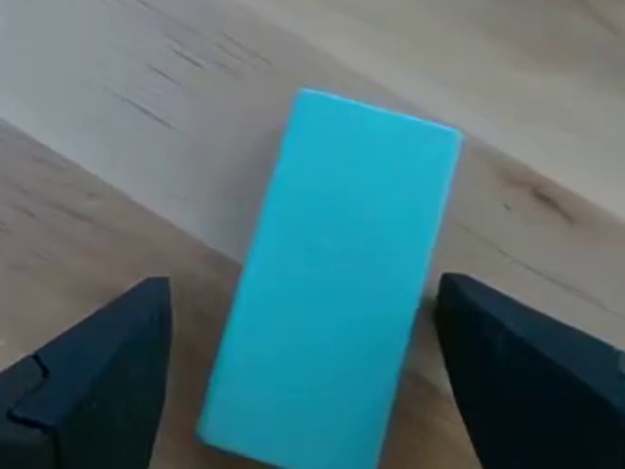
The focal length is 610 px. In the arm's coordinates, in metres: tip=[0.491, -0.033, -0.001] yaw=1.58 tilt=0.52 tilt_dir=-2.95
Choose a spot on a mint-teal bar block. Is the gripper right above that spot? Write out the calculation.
Mint-teal bar block: at (336, 294)
Spot straight below the gripper: (314, 300)
Offset right in the picture: about 0.003 m
Offset up in the picture: about 0.002 m
Picture right, in the arm's axes = (cos(yaw), sin(yaw)) = (cos(1.58), sin(1.58)) = (-0.009, 1.000)
Picture up, in the arm's axes = (-sin(yaw), cos(yaw)) = (-1.000, -0.009)
Move = offset right * picture right + offset up * picture up = 0.003 * (-0.009, 1.000) + 0.002 * (-1.000, -0.009) = (-0.002, 0.003) m
Goal = tip + move = (0.491, -0.033) + (-0.002, 0.003) = (0.489, -0.030) m
Length of the move = sqrt((-0.002)^2 + 0.003^2) = 0.004 m
Lined up (within 0.02 m)? 0.004 < 0.02, so yes
